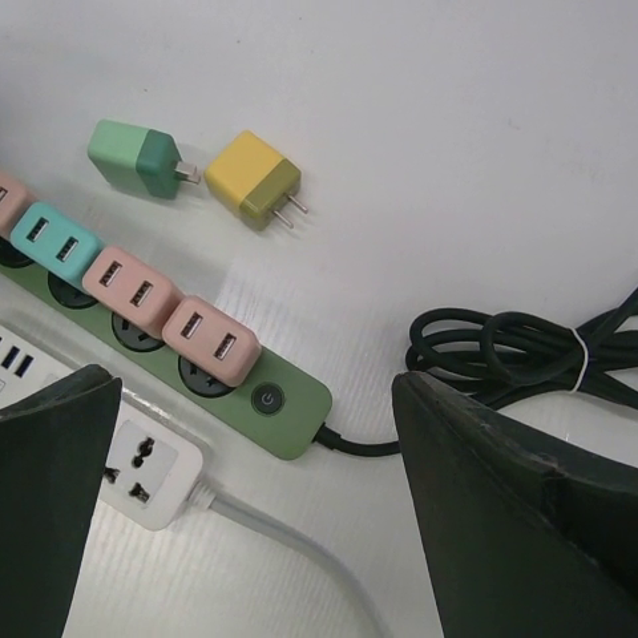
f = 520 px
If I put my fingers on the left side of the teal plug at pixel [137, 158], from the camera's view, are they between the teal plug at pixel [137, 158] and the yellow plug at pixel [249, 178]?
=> No.
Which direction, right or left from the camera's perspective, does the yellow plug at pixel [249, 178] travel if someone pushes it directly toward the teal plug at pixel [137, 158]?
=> Left.
